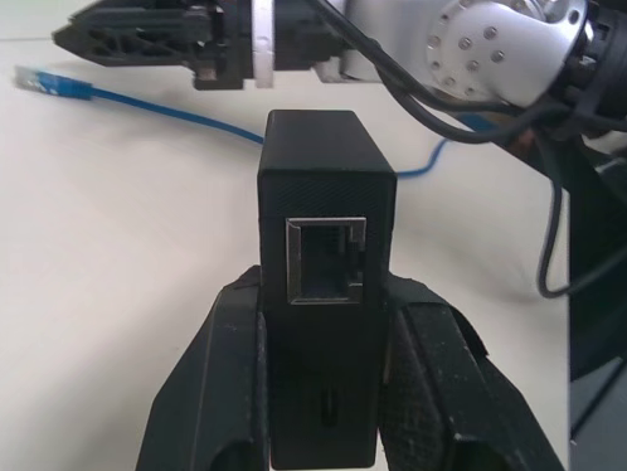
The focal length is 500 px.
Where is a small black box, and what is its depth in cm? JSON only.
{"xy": [325, 179], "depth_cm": 7.4}
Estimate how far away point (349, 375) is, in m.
0.081
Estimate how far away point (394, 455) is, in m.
0.076
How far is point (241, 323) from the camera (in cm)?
7.5
